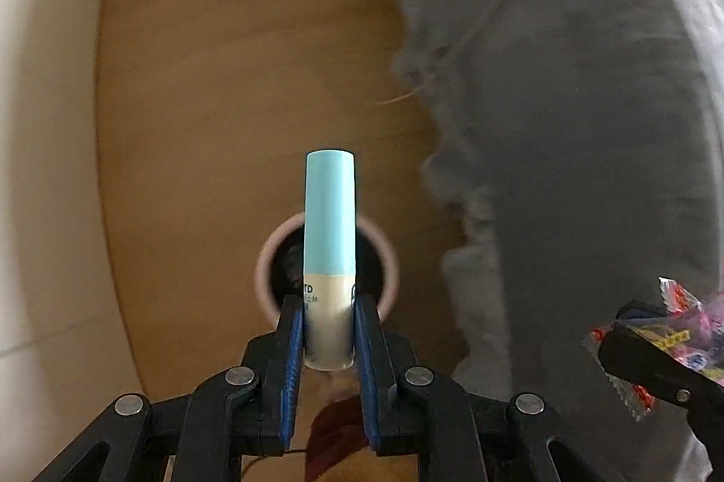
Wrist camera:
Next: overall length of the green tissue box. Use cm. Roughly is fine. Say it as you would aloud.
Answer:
Can't see any green tissue box
